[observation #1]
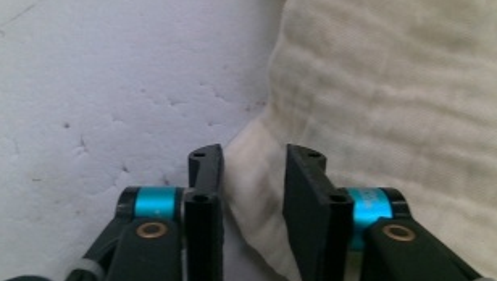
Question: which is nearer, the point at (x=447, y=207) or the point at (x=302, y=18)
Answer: Weighing the point at (x=447, y=207) against the point at (x=302, y=18) for camera distance, the nearer is the point at (x=447, y=207).

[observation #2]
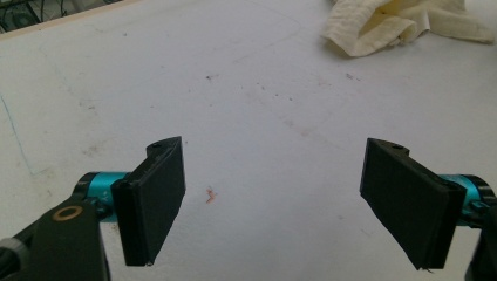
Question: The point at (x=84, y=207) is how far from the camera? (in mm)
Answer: Relative to the camera, the point at (x=84, y=207) sits at a depth of 65 millimeters.

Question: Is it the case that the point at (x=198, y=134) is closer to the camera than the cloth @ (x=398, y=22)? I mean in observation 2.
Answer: Yes.

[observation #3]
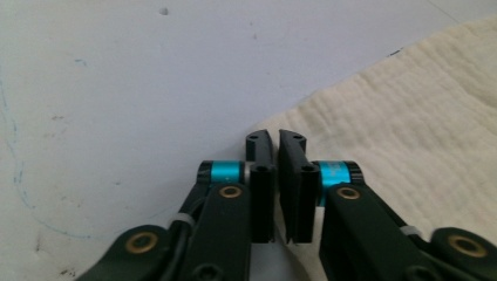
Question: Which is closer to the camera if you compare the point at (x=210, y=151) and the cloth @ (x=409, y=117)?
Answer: Looking at the point at (x=210, y=151) and the cloth @ (x=409, y=117), the camera sits closer to the point at (x=210, y=151).

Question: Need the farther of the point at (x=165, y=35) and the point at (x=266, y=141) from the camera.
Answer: For the point at (x=165, y=35) versus the point at (x=266, y=141), the deeper object is the point at (x=165, y=35).

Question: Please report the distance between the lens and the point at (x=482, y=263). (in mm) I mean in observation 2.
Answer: Relative to the camera, the point at (x=482, y=263) sits at a depth of 60 millimeters.

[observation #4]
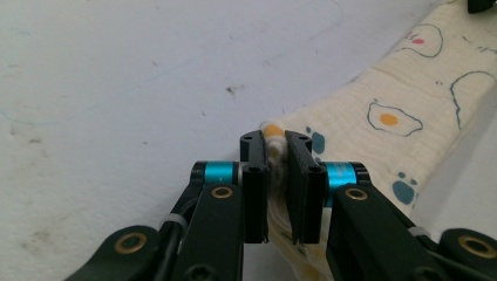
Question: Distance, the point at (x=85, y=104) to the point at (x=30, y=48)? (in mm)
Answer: In the real scene, the point at (x=85, y=104) and the point at (x=30, y=48) are separated by 69 millimeters, point to point.

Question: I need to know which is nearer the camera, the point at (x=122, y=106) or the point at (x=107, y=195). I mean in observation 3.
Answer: Between the point at (x=107, y=195) and the point at (x=122, y=106), the nearer to the camera turns out to be the point at (x=107, y=195).

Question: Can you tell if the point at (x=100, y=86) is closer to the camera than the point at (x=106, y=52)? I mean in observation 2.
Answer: Yes.

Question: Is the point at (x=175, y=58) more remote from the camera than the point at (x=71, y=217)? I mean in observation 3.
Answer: Yes.

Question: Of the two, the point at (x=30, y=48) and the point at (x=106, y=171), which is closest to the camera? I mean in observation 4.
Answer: Measured from the camera, the closer of the point at (x=30, y=48) and the point at (x=106, y=171) is the point at (x=106, y=171).

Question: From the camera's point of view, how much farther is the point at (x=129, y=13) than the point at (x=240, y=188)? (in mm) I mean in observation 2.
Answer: Relative to the camera, the point at (x=129, y=13) is deeper than the point at (x=240, y=188) by 195 millimeters.

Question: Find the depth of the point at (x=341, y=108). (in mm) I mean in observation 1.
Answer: The depth of the point at (x=341, y=108) is 115 millimeters.

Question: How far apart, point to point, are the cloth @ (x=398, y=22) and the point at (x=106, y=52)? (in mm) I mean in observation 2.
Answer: The distance from the cloth @ (x=398, y=22) to the point at (x=106, y=52) is 352 millimeters.

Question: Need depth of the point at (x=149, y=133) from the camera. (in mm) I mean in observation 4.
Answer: The point at (x=149, y=133) sits 149 millimeters from the camera.

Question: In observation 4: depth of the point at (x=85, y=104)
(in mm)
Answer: The camera sees the point at (x=85, y=104) at a depth of 155 millimeters.

